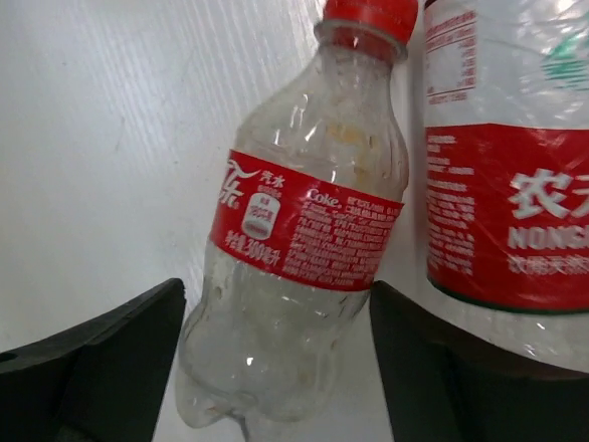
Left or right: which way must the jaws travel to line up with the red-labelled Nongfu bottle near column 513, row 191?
right
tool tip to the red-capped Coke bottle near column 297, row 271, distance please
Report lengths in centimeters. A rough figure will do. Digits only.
4
